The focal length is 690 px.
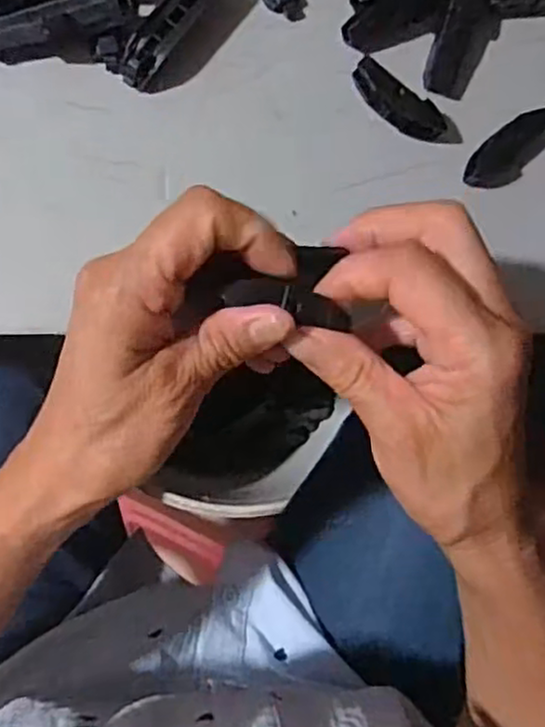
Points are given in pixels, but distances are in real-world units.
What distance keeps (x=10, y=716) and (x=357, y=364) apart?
0.224m

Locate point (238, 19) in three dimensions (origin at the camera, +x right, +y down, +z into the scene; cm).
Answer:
(-1.7, -16.8, 33.0)

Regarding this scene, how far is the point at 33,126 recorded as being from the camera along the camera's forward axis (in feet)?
1.033

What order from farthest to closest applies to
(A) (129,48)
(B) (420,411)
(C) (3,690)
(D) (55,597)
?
(D) (55,597) > (C) (3,690) > (A) (129,48) > (B) (420,411)

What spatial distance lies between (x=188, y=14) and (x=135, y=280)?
0.165 metres

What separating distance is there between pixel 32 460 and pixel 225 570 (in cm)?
24.2

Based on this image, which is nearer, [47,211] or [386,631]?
[47,211]

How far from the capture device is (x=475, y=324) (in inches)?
9.02

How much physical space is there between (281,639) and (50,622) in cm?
14.4

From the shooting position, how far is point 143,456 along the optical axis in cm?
24.2

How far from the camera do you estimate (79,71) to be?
1.048ft

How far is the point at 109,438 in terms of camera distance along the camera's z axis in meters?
0.235

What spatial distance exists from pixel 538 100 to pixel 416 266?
183 millimetres

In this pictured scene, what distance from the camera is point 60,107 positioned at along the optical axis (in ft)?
1.043

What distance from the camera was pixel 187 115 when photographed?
1.075 ft

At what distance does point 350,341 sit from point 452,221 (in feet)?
0.191

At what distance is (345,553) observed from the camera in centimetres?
44.8

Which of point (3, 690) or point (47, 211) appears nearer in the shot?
point (47, 211)

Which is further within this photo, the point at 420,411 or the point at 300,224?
the point at 300,224

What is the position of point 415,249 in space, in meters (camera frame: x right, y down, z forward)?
(0.048, -0.039, 0.236)

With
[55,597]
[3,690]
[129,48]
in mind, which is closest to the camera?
[129,48]

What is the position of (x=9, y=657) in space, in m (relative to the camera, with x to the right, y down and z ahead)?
(-0.156, 0.173, 0.410)

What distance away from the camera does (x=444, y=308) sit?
0.759 feet
